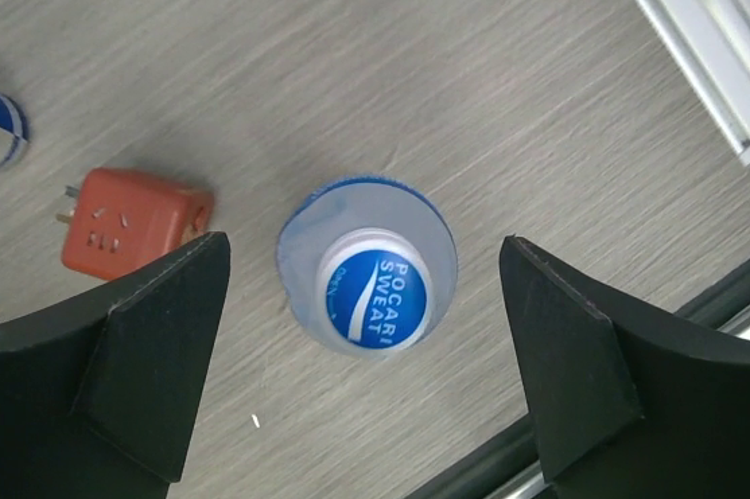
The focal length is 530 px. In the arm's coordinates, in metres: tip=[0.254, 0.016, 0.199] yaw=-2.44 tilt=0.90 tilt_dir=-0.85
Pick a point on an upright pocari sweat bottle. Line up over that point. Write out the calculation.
Upright pocari sweat bottle: at (373, 296)
Going straight down, the gripper lands at: (362, 251)
Offset right in the picture ≈ 0.003 m
Offset up in the picture ≈ -0.012 m
Picture right, in the arm's axes = (cos(yaw), sin(yaw)) = (cos(-2.44), sin(-2.44)) = (-0.764, -0.645)
Picture up, in the arm's axes = (-sin(yaw), cos(yaw)) = (0.645, -0.764)
Move = offset right × picture right + offset up × picture up = 0.003 × (-0.764, -0.645) + (-0.012) × (0.645, -0.764) = (-0.010, 0.007) m
Goal = tip + move = (0.254, 0.016) + (-0.010, 0.007) = (0.244, 0.023) m
Length of the move = √((-0.010)² + 0.007²) = 0.012 m
Lined up before moving (within 0.02 m)? 0.012 < 0.02, so yes
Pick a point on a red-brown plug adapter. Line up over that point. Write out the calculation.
Red-brown plug adapter: at (132, 222)
Going straight down, the gripper lands at: (362, 251)
Offset right in the picture ≈ -0.123 m
Offset up in the picture ≈ 0.002 m
Picture right, in the arm's axes = (cos(yaw), sin(yaw)) = (cos(-2.44), sin(-2.44)) = (-0.764, -0.645)
Picture up, in the arm's axes = (-sin(yaw), cos(yaw)) = (0.645, -0.764)
Move = offset right × picture right + offset up × picture up = -0.123 × (-0.764, -0.645) + 0.002 × (0.645, -0.764) = (0.095, 0.078) m
Goal = tip + move = (0.254, 0.016) + (0.095, 0.078) = (0.349, 0.094) m
Length of the move = √(0.095² + 0.078²) = 0.123 m
Lined up before moving (within 0.02 m)? 0.123 ≥ 0.02, so no
